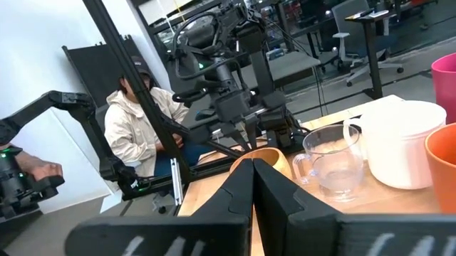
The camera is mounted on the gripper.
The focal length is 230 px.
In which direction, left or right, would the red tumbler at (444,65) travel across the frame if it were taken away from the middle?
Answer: Right
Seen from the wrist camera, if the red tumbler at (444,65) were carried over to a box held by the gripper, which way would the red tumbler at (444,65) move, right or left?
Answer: Left
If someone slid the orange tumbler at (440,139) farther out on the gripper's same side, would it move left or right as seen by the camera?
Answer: Right
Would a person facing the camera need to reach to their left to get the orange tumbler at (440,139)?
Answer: Yes
